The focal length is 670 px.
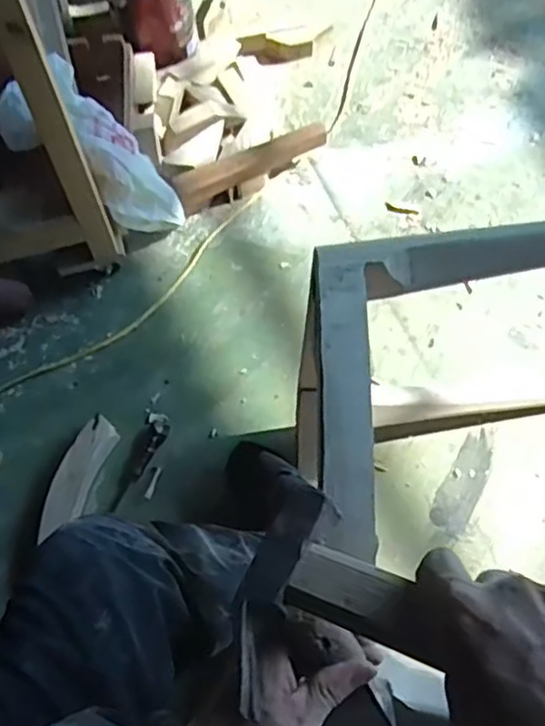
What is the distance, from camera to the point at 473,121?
56.24 inches

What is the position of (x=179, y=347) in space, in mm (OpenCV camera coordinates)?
(-163, -27, 1187)

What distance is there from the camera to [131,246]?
130.4cm

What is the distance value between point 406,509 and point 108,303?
2.155ft

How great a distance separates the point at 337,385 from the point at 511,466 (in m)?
0.623

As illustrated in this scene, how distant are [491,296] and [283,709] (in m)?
0.954

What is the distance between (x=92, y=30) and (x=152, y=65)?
0.855 ft

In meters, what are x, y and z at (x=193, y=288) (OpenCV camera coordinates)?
(-0.147, -0.138, 1.260)

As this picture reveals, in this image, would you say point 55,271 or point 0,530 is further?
point 55,271

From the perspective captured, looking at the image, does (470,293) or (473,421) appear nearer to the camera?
(473,421)

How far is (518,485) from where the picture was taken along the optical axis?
103.4cm

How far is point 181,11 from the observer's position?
143.7cm

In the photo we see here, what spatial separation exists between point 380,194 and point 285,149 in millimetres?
203

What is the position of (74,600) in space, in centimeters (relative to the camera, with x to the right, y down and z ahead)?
(-14.3, 17.1, 47.4)

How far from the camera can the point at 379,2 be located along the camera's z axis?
1645mm

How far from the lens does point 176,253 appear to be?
1287 millimetres

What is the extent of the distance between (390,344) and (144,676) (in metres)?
0.809

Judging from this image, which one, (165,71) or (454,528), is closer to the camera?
(454,528)

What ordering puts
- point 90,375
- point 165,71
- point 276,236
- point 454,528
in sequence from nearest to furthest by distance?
1. point 454,528
2. point 90,375
3. point 276,236
4. point 165,71

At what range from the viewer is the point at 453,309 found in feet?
3.939

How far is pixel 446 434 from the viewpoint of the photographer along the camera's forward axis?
3.550 ft

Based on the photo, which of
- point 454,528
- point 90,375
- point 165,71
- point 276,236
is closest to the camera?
point 454,528

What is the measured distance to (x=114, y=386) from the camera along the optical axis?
3.767 feet
